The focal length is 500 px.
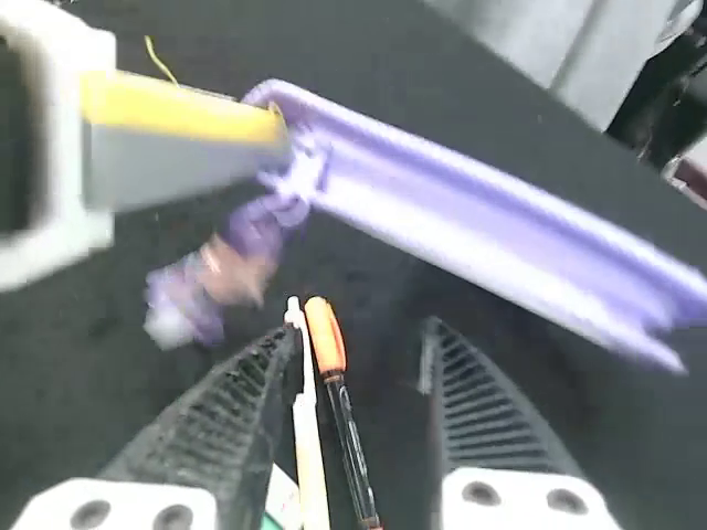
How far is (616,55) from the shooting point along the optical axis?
704 millimetres

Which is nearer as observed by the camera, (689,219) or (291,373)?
(291,373)

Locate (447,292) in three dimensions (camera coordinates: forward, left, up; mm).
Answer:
(296, -60, -19)

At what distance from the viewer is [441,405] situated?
0.095 m

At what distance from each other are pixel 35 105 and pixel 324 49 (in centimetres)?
32.0

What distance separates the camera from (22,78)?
8.0 centimetres

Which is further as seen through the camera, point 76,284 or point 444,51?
point 444,51

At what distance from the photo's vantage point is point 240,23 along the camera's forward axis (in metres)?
0.365

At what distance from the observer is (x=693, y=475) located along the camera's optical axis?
270 mm

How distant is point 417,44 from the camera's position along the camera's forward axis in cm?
39.5

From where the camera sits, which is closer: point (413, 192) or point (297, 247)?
point (413, 192)

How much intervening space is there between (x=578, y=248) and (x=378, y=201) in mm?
57

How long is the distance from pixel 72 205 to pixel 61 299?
18.4cm

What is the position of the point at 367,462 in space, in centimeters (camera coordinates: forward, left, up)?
(24.0, -1.0, -9.7)

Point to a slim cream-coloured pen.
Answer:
[301,409]

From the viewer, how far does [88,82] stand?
0.084 meters

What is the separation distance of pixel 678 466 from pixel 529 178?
0.195m

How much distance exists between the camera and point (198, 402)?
0.321 ft

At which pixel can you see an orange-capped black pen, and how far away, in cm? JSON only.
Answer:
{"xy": [325, 337], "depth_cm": 26.0}
